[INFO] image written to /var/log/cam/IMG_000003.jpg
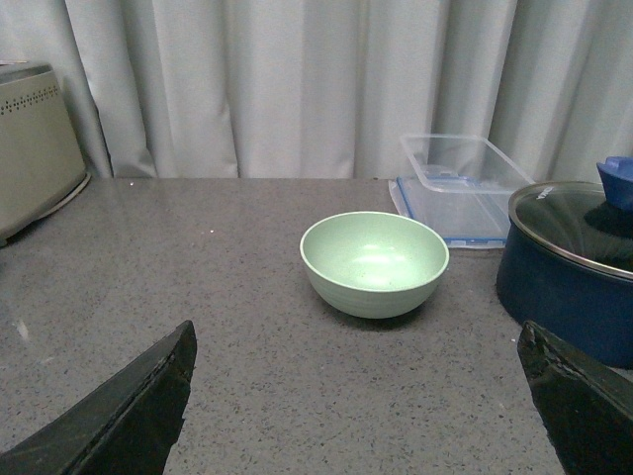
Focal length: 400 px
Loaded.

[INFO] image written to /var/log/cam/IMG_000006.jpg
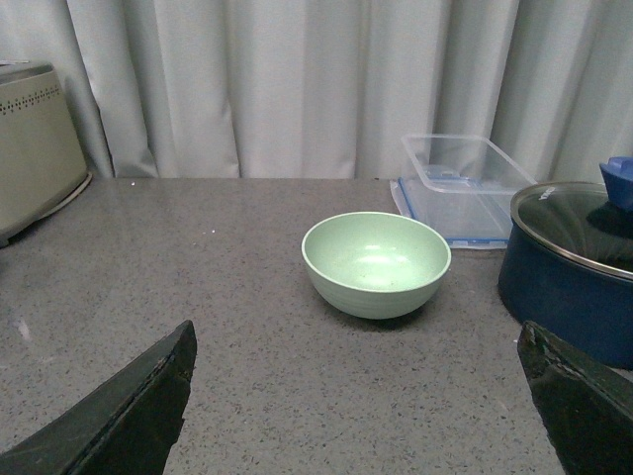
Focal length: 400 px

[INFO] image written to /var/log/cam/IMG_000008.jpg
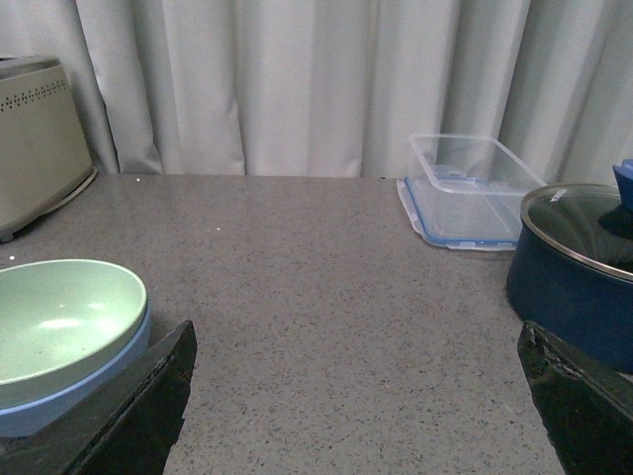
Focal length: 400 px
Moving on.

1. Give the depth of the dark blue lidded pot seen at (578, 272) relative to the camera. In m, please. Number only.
0.295
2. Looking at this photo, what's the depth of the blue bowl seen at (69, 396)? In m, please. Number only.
0.228
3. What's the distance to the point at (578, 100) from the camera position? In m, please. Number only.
0.611
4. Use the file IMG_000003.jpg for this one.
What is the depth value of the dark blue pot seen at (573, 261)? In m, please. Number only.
0.292
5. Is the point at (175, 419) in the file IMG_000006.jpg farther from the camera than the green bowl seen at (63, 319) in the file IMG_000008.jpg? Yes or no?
no
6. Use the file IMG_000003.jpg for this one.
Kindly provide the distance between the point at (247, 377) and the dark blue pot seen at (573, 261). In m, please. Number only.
0.266
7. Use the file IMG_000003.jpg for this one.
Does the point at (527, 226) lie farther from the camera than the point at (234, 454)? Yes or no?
yes
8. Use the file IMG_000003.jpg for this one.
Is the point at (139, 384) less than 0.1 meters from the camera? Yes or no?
yes
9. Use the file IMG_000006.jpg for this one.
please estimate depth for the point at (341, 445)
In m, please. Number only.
0.264
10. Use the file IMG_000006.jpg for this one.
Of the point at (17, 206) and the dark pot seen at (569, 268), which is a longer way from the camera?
point at (17, 206)
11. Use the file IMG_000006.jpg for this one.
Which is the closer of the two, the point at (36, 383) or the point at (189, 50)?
point at (36, 383)
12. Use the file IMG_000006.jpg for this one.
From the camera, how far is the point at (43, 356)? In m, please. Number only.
0.336
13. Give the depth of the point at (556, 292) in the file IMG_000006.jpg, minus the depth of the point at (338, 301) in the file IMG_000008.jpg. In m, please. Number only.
-0.070
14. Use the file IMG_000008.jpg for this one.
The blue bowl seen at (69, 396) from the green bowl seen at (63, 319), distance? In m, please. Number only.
0.123
